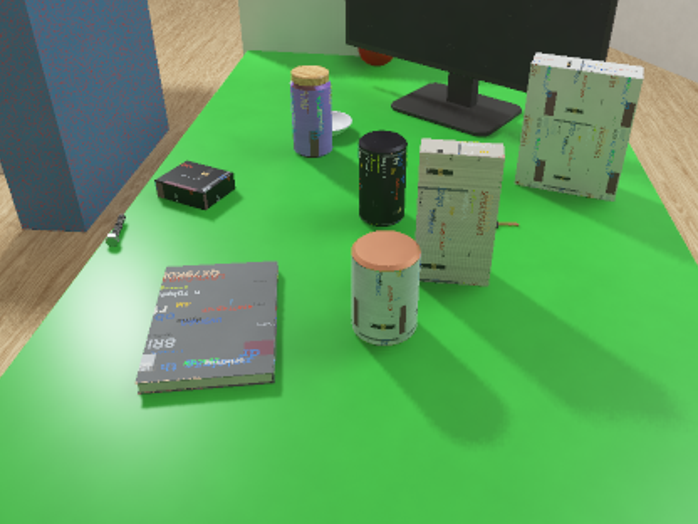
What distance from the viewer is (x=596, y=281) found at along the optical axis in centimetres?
83.3

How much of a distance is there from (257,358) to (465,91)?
2.499ft

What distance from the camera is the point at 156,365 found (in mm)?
710

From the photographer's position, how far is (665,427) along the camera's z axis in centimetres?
64.0

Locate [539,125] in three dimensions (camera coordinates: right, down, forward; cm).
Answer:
(28.6, -20.6, 97.0)

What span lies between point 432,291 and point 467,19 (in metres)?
0.600

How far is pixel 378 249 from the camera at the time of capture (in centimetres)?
70.5

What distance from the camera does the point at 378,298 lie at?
70.2cm

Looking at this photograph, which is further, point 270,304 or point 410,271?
point 270,304

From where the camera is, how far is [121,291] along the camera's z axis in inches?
32.86

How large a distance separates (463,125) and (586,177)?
0.954 feet

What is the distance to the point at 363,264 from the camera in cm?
68.9

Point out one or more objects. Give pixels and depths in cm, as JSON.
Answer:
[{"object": "box", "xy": [458, 210], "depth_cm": 77.0}, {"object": "jar", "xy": [311, 111], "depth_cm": 106.3}, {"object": "can", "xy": [381, 178], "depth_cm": 89.4}]

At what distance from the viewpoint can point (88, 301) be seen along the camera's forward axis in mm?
820

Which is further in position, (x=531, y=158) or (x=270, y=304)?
(x=531, y=158)

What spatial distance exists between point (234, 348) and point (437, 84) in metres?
0.846

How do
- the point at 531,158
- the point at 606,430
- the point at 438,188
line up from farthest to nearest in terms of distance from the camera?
1. the point at 531,158
2. the point at 438,188
3. the point at 606,430

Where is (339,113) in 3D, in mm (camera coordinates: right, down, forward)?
(-16, -273, 1219)
